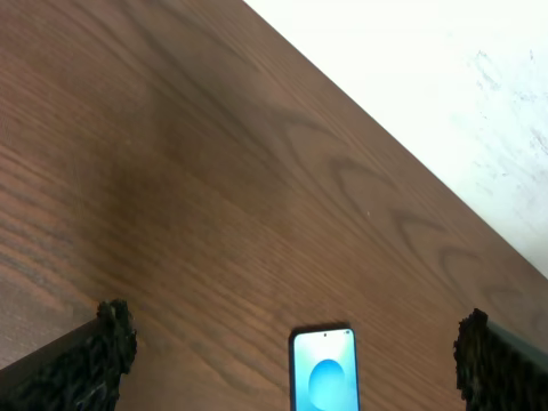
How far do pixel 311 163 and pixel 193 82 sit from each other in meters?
0.15

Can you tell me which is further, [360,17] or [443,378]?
[443,378]

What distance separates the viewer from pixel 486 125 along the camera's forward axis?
42.1 cm

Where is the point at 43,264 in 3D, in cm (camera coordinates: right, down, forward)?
(-16.1, 4.1, 26.8)

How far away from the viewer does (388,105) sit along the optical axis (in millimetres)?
457

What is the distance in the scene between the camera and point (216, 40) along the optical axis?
1.267ft

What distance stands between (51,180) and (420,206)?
1.363ft

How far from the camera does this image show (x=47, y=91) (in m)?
0.30

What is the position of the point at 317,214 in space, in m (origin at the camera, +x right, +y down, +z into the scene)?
(0.048, 0.009, 0.400)

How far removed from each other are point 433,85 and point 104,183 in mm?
353

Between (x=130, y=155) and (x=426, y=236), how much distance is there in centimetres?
37.0

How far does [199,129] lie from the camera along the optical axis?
0.35 m

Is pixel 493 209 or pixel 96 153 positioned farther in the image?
pixel 493 209

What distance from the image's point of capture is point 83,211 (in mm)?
289

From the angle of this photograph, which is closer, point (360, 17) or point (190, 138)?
point (190, 138)

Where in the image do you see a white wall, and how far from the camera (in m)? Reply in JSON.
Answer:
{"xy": [521, 93], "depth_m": 0.373}

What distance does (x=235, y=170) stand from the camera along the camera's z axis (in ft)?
1.19

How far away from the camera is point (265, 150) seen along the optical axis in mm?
385
